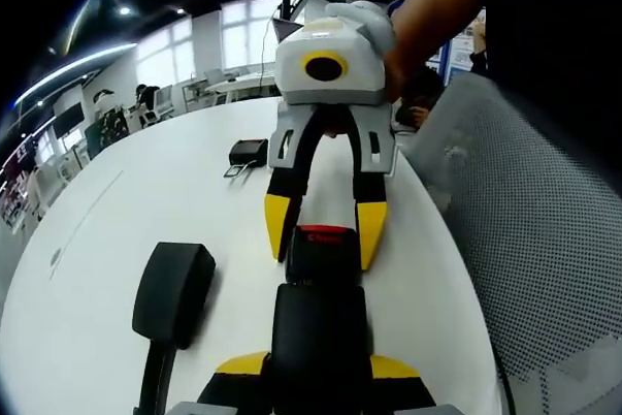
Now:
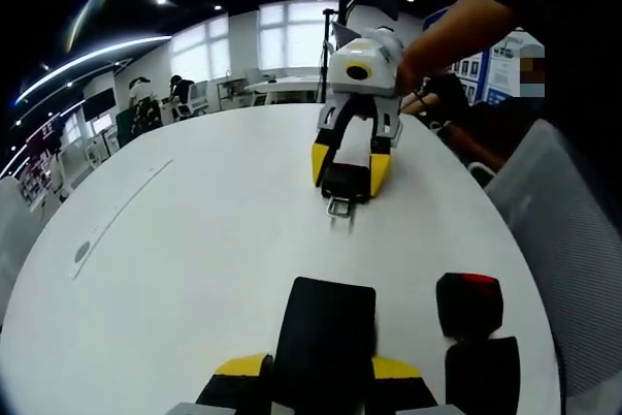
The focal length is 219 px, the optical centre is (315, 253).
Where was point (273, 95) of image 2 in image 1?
[234, 93]
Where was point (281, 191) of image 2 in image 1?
[192, 180]
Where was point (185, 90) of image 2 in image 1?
[150, 96]
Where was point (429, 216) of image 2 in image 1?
[321, 179]
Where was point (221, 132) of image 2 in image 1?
[167, 137]
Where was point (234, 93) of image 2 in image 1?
[200, 94]
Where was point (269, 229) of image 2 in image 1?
[174, 211]
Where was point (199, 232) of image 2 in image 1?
[129, 222]
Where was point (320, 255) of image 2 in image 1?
[203, 225]
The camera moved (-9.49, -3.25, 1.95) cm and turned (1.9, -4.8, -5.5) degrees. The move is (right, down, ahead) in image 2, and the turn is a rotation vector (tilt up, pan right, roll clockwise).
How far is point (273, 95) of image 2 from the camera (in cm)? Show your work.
Match in image 1: (234, 93)
Lens distortion: too large to triangulate
Depth ≈ 157.4 cm
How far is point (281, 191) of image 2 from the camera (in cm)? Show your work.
Match in image 1: (192, 180)
Lens distortion: too large to triangulate
Depth ≈ 25.0 cm
